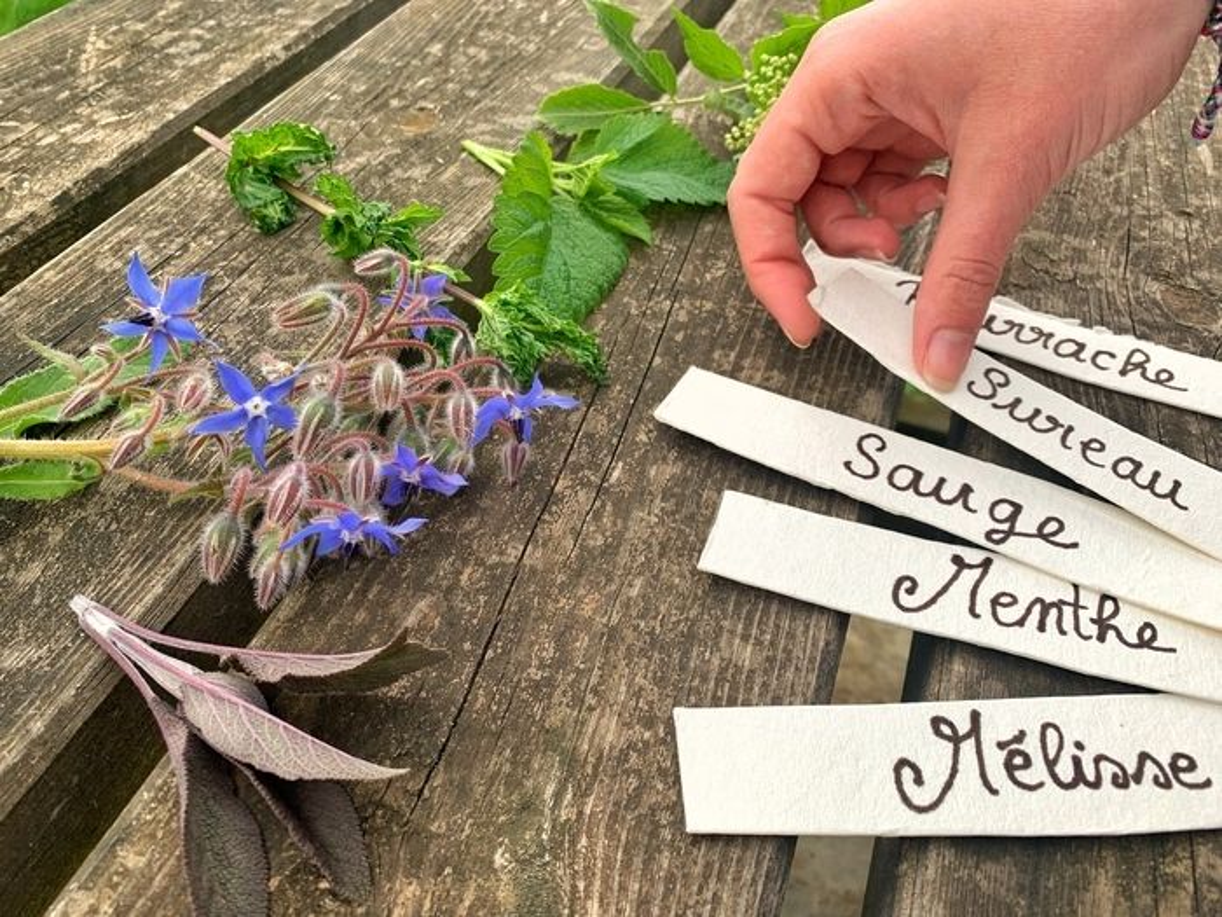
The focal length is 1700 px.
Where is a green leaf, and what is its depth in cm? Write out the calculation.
Location: (552, 238)
Opposite edges: (510, 163), (592, 310)
Size in the image = sqrt((592 - 510)^2 + (310 - 163)^2) = 168 px
True size ≈ 5.5 cm
Depth = focal length * true size / size in the image = 1700 * 5.5 / 168 = 55.7 cm
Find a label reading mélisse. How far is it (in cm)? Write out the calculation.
Location: (952, 769)
Opposite edges: (679, 769), (1219, 758)
Size in the image = sqrt((1219 - 679)^2 + (769 - 758)^2) = 540 px
True size ≈ 13.4 cm
Depth = focal length * true size / size in the image = 1700 * 13.4 / 540 = 42.2 cm
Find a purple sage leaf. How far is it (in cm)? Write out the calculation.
Location: (267, 737)
Opposite edges: (182, 701), (405, 772)
Size in the image = sqrt((405 - 182)^2 + (772 - 701)^2) = 234 px
True size ≈ 5.4 cm
Depth = focal length * true size / size in the image = 1700 * 5.4 / 234 = 39.2 cm
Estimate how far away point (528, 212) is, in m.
0.56
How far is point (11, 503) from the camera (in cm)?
47.1
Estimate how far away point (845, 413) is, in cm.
52.7
